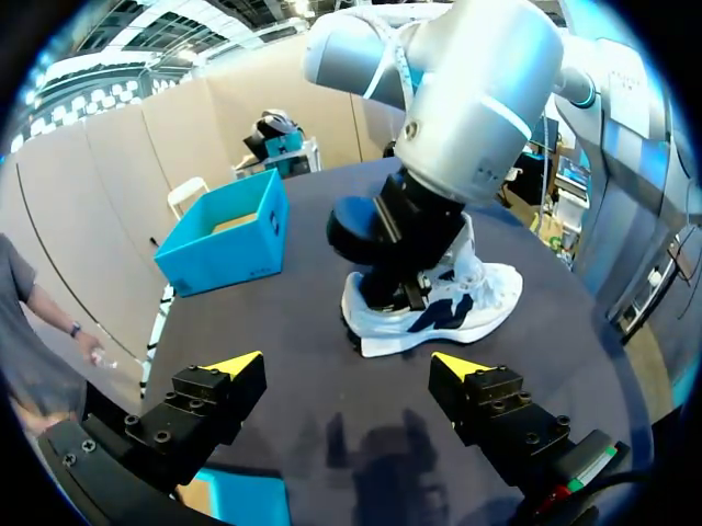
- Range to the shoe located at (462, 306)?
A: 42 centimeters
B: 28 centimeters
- B
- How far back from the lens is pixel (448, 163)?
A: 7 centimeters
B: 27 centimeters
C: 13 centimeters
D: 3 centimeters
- C
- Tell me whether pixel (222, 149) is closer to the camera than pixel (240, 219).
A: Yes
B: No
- B
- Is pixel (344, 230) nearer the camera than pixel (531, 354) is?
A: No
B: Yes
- B
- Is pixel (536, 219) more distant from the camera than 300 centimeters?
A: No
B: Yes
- A
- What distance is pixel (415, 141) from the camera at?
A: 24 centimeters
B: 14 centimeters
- B
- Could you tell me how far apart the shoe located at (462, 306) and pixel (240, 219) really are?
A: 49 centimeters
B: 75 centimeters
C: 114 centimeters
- B
